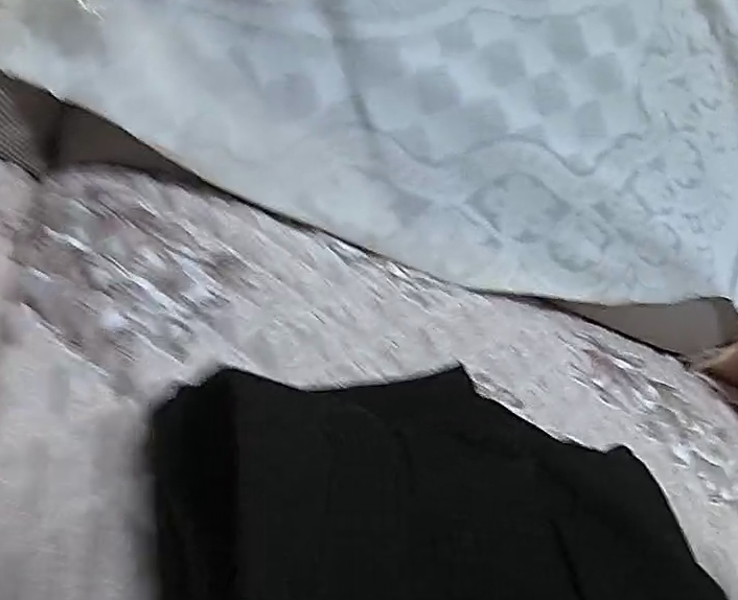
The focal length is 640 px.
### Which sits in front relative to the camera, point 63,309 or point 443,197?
point 63,309

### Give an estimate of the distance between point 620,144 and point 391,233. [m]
about 0.174m

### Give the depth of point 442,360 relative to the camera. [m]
about 0.307m

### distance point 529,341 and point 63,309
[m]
about 0.257m

